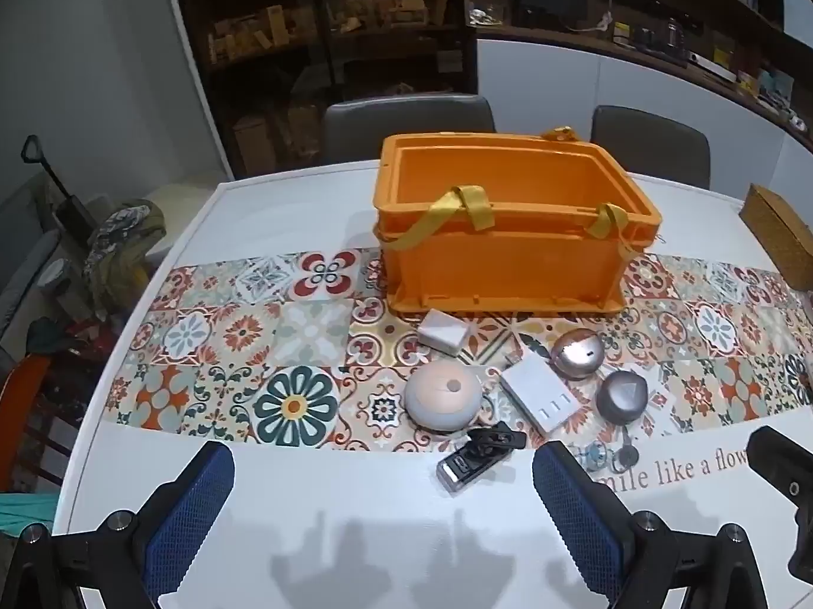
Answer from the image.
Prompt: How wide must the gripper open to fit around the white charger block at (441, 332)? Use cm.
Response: 4.9 cm

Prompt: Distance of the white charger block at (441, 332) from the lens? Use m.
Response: 0.369 m

